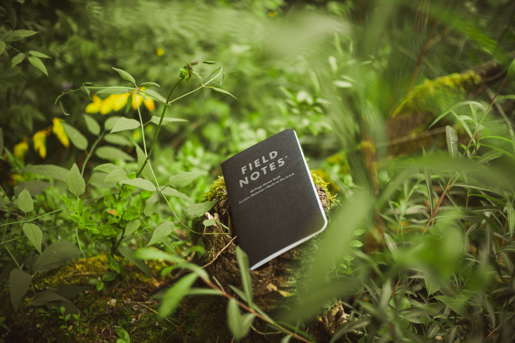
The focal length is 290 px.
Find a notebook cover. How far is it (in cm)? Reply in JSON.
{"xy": [272, 197], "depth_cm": 31.1}
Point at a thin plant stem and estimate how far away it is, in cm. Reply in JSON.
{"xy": [255, 311], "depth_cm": 26.0}
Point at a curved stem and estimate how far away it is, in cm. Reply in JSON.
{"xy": [157, 128], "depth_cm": 33.6}
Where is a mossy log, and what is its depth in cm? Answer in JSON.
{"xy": [272, 274], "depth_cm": 30.0}
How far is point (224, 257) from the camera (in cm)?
31.5
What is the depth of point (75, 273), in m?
0.412
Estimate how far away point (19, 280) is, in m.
0.329
